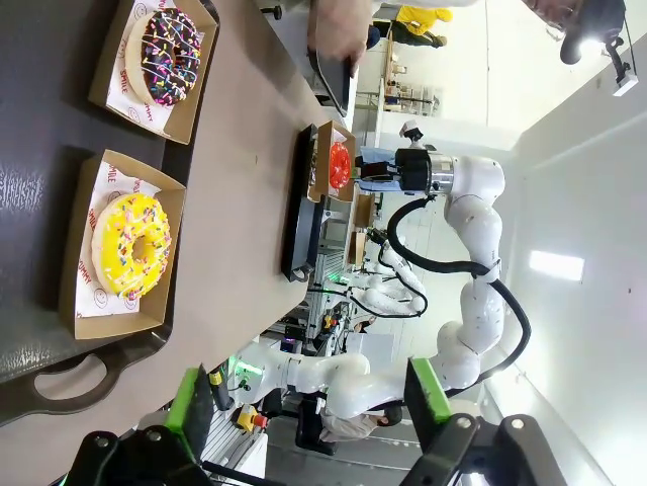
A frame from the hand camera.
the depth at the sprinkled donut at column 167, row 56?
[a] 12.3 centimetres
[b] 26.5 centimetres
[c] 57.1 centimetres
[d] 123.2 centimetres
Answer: b
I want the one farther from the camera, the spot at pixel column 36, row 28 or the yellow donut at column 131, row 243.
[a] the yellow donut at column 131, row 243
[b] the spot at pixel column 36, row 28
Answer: a
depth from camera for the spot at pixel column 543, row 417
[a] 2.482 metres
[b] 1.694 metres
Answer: a
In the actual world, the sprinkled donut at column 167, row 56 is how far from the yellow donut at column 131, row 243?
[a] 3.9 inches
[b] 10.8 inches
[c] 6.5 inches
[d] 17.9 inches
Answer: c
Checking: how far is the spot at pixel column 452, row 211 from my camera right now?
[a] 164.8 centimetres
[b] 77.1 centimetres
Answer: b
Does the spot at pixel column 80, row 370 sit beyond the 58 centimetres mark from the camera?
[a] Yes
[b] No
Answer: b
